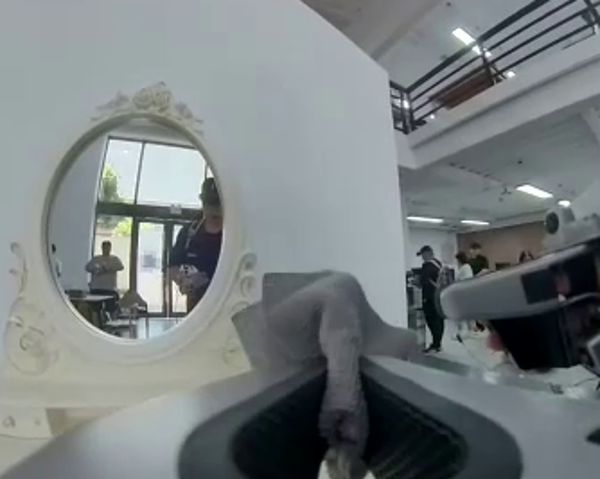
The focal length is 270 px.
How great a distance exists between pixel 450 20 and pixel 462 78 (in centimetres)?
229.6

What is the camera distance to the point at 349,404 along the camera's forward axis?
9.0 cm

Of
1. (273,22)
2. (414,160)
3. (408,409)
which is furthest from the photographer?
(414,160)

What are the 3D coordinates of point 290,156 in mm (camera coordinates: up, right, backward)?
(260, -34, -836)

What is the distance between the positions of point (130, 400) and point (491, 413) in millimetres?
721

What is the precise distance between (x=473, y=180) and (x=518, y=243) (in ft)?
7.00

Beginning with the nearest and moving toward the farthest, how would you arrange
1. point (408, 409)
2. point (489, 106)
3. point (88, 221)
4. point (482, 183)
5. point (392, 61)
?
point (408, 409), point (88, 221), point (489, 106), point (482, 183), point (392, 61)

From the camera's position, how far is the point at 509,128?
1.93 meters

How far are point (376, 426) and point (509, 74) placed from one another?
11.491 feet

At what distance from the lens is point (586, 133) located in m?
2.12

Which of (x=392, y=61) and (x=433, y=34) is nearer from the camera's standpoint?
(x=433, y=34)

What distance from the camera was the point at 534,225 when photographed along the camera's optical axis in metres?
4.18

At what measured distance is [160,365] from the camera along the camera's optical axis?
61.0cm

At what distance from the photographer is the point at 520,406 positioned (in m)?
0.05

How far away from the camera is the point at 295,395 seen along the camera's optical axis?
83mm

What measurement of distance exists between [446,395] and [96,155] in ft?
2.79

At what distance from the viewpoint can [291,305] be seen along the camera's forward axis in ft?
0.38

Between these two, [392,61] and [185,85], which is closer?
[185,85]

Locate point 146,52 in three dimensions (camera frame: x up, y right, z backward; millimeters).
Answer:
(534, -465, -658)

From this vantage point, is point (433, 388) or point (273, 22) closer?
point (433, 388)

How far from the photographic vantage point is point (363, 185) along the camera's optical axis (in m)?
0.95

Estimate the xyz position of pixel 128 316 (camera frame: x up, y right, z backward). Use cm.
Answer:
(-19.1, -42.8, -62.3)

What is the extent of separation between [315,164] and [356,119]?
29.2 centimetres
